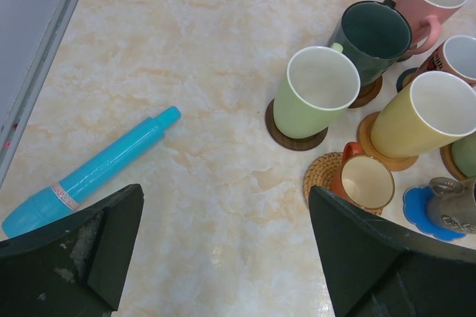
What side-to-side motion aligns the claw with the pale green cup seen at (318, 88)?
4.7 inches to the right.
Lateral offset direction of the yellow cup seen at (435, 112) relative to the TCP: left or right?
Right.
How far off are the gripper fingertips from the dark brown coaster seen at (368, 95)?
14.4 inches.
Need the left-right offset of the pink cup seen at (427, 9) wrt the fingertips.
10.2 inches to the right.
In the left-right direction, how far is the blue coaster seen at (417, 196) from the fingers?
10.2 inches to the right.
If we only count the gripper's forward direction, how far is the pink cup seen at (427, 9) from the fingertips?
11.7 inches.
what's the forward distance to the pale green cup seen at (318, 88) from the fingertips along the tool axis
8.6 inches.
